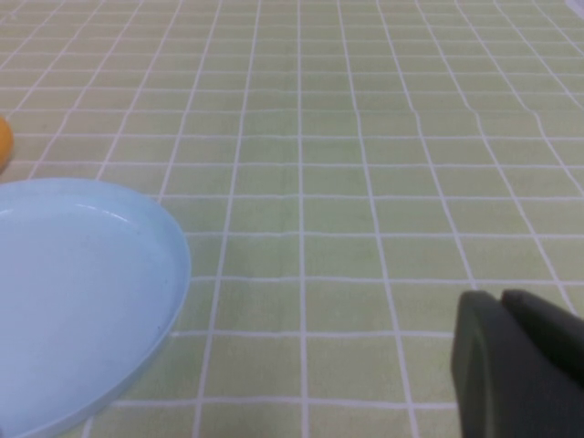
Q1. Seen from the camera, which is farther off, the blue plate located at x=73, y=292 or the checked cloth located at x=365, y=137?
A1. The checked cloth is the more distant one.

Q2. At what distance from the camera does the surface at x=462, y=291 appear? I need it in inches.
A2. Looks like 12.0 inches.

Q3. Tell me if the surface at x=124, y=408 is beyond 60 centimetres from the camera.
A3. Nope.

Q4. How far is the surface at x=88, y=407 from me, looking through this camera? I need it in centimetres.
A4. Roughly 23.3 centimetres.

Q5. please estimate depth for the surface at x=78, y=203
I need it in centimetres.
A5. Approximately 33.9 centimetres.

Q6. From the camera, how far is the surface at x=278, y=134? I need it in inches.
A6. About 16.6 inches.

